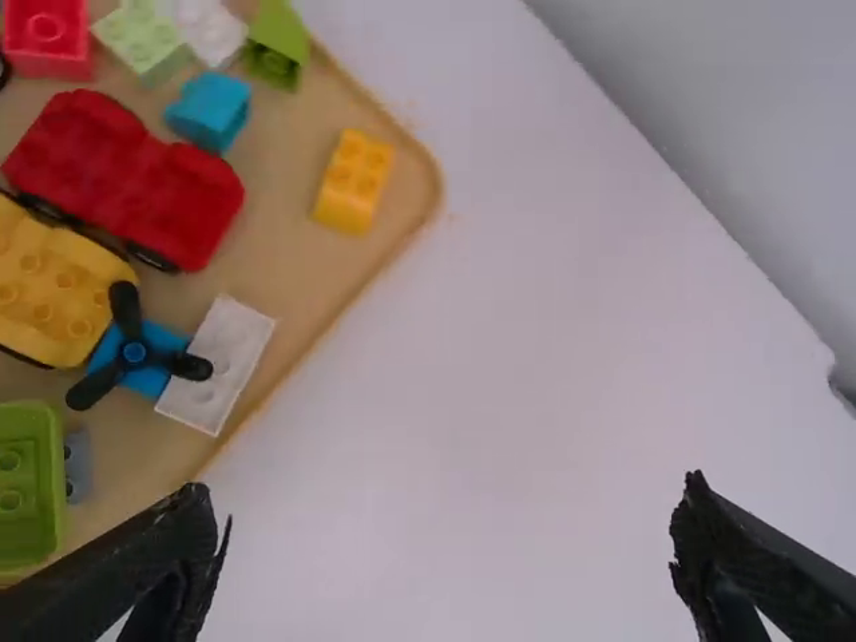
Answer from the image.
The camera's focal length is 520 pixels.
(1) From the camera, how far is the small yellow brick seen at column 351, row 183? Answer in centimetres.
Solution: 29.1 centimetres.
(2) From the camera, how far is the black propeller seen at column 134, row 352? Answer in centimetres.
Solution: 23.6 centimetres.
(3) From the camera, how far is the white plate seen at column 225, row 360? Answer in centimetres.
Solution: 26.1 centimetres.
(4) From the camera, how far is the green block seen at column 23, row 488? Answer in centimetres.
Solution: 21.3 centimetres.
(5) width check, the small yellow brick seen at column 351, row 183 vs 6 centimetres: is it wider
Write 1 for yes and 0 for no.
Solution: 0
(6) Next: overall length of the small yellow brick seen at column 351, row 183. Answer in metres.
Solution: 0.057 metres.
